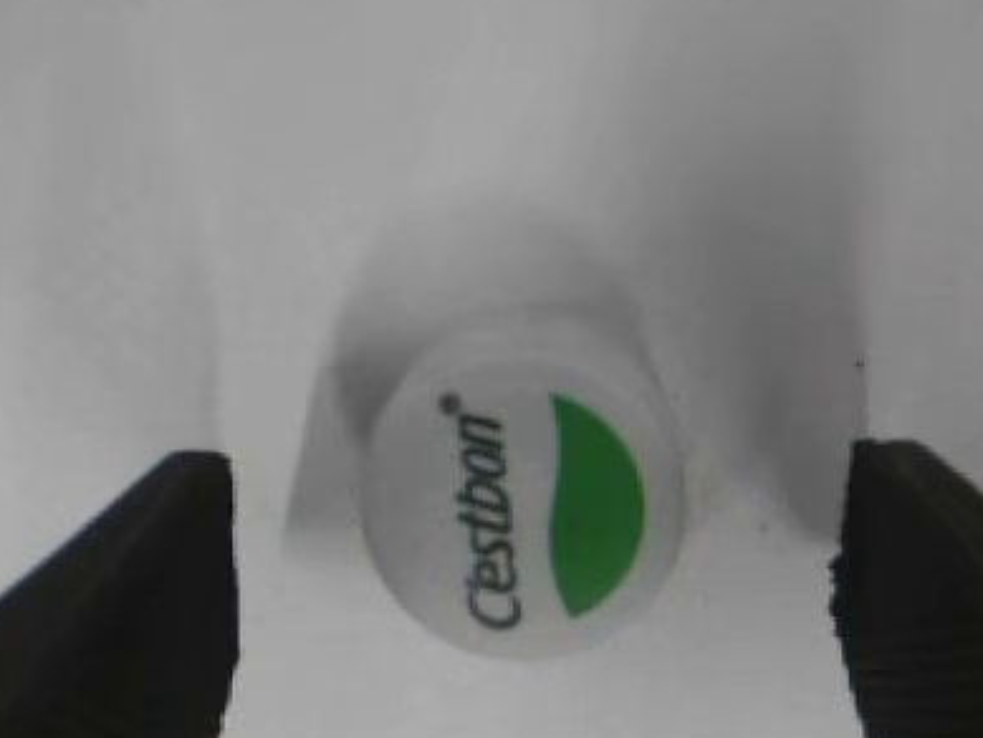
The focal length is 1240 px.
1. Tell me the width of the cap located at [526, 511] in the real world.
2.9 cm
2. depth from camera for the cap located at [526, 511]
10.9 cm
